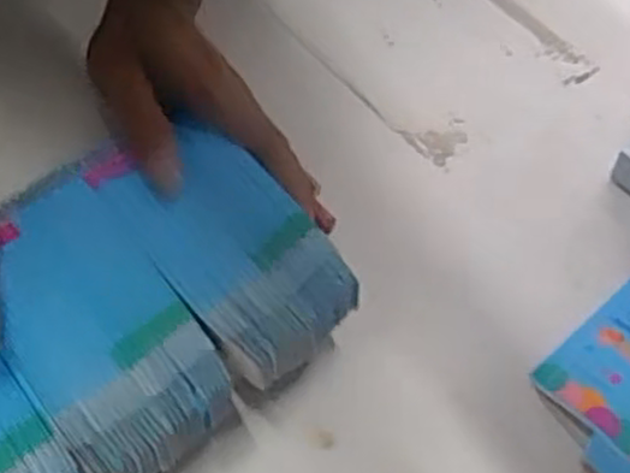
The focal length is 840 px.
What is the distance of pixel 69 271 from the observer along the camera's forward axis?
15.70 inches

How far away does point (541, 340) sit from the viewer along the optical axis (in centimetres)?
45.4

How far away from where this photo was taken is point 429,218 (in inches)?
19.45

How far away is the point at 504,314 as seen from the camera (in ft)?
1.523

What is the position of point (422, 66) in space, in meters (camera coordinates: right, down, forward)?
(0.073, -0.114, 0.554)

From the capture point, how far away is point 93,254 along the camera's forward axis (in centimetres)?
40.5

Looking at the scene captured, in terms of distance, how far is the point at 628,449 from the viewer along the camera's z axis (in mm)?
409

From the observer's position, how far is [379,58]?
0.559 m

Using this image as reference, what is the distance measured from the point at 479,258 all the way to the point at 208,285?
0.168 metres

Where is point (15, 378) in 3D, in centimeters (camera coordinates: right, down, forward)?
(-12.3, 5.7, 36.6)

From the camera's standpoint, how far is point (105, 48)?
1.472 ft

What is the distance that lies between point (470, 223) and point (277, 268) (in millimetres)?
147

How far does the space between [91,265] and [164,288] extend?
0.037 meters

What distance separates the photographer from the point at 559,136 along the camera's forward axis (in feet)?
1.747

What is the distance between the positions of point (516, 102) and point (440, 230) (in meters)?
0.115

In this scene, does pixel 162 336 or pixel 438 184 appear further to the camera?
pixel 438 184

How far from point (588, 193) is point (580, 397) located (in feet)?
0.459

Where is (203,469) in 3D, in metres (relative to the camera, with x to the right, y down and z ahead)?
(-0.050, 0.105, 0.409)

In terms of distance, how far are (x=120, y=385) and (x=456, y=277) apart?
0.197 m
